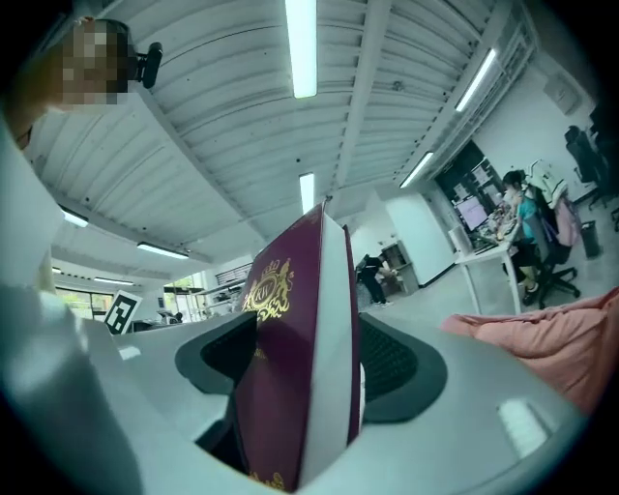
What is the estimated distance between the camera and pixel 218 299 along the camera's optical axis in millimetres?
3635

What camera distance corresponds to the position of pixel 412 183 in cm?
366.9

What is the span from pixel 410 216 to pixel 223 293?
5.509 meters

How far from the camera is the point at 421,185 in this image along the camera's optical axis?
3.662 meters

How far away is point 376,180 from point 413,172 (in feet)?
2.889

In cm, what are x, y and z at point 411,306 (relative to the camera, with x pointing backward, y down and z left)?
(-229.3, 122.7, -198.3)

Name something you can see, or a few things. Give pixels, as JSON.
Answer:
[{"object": "seat", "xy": [571, 334]}]

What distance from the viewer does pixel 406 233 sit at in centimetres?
323.4

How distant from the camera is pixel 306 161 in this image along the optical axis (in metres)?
2.135

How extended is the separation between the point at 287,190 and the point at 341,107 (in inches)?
64.63

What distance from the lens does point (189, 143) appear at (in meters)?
1.163

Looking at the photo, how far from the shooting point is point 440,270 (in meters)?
2.909

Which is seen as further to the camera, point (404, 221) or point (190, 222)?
point (404, 221)

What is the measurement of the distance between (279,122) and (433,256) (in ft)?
13.988

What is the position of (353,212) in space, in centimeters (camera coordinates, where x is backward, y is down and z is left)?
(-443.7, -93.6, -147.9)

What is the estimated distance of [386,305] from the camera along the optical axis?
299.9cm

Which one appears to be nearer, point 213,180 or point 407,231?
point 213,180

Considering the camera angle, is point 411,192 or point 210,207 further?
point 411,192
